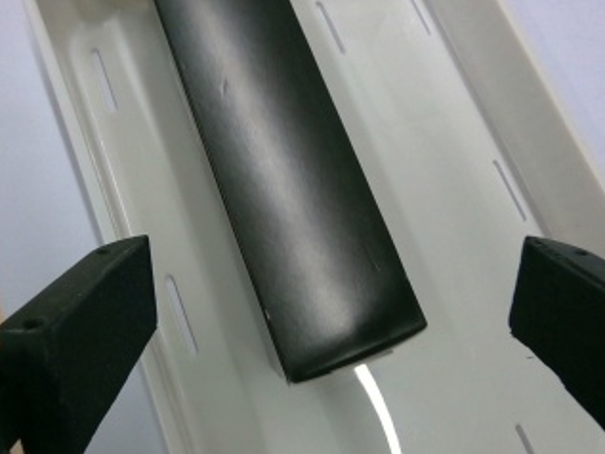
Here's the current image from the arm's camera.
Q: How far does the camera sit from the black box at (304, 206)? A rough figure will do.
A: Roughly 5 inches.
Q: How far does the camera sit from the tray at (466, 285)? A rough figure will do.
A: Roughly 8 inches.
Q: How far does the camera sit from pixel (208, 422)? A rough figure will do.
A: Roughly 6 inches.
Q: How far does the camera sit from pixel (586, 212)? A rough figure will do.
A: Roughly 8 inches.
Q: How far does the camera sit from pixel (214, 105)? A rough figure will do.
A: Roughly 5 inches.
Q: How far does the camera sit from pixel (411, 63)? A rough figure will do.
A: Roughly 9 inches.
